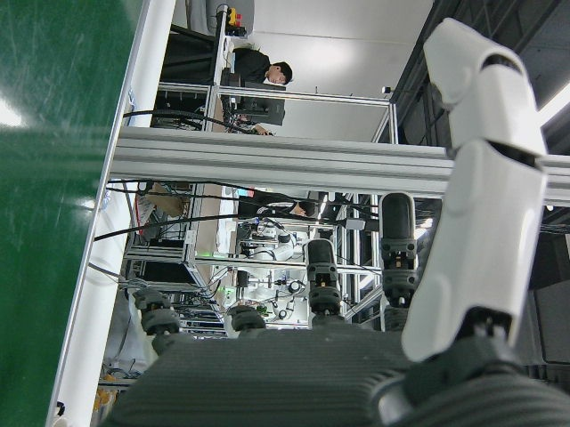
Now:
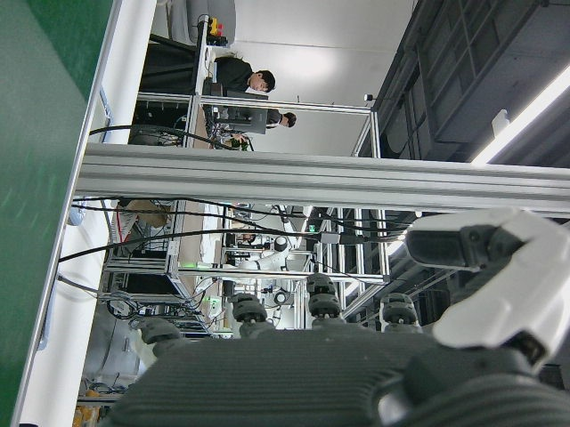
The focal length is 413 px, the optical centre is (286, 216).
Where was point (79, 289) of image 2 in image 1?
[102, 273]
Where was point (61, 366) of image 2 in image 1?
[84, 348]
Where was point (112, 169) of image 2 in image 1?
[141, 152]
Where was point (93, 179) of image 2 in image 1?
[121, 161]
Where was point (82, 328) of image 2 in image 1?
[104, 311]
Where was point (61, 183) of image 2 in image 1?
[99, 160]
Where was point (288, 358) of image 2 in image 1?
moved
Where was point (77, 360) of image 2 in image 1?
[99, 342]
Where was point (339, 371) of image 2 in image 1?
on the gripper
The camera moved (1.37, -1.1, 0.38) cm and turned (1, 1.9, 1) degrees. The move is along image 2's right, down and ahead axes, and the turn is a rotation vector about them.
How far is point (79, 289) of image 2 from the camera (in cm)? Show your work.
In image 1: (102, 273)
Lens distortion: small
Corrected for the turn = (102, 273) rotated by (-1, -1.9, -1) degrees = (86, 285)
Parallax in x = 86 - 79 = 7 px, too small to triangulate
Depth ≈ 101.4 cm
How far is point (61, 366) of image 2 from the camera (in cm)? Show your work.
In image 1: (84, 348)
Lens distortion: small
Corrected for the turn = (84, 348) rotated by (-1, -1.9, -1) degrees = (68, 362)
Parallax in x = 68 - 61 = 7 px, too small to triangulate
Depth ≈ 90.7 cm
